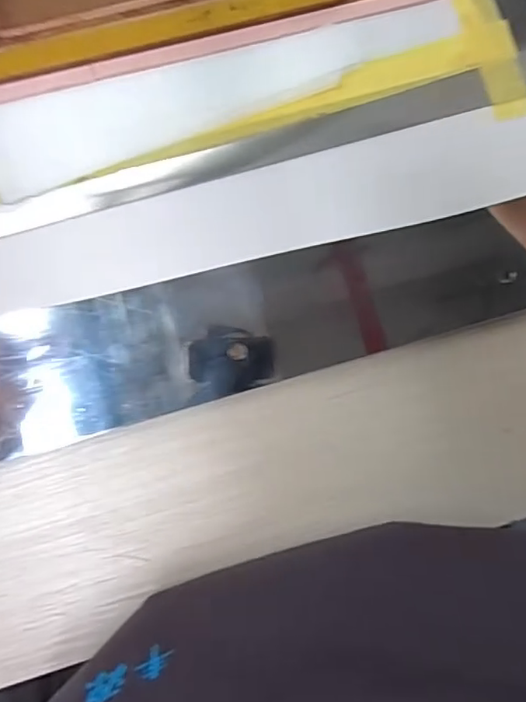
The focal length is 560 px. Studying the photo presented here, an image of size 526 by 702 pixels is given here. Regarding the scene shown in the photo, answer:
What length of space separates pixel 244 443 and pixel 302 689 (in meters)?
0.121

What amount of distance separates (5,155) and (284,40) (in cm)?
17.6

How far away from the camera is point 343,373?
0.341m

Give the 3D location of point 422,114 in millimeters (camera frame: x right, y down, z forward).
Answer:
(95, -142, 329)

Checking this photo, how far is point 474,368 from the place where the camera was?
13.87 inches

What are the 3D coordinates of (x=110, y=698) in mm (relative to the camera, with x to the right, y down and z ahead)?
(-63, 140, 247)

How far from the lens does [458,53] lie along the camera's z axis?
12.86 inches

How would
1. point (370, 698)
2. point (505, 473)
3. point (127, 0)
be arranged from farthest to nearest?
1. point (505, 473)
2. point (127, 0)
3. point (370, 698)

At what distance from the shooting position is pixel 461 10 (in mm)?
329

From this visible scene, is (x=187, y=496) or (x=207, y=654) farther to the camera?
(x=187, y=496)

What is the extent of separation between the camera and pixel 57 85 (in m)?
0.301

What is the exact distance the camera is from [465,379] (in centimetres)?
35.2

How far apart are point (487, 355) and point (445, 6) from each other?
0.702 ft

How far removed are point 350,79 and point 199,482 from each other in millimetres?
248

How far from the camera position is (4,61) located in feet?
0.974

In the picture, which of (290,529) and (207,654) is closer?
(207,654)

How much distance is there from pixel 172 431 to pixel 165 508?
0.136 feet

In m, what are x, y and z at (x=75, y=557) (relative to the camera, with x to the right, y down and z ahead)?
(-0.101, 0.108, 0.313)

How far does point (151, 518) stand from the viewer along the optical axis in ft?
1.052

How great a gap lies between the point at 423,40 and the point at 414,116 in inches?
1.84

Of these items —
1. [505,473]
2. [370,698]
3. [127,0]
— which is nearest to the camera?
[370,698]

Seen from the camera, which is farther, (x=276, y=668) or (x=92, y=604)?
(x=92, y=604)

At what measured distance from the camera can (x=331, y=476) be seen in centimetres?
33.7
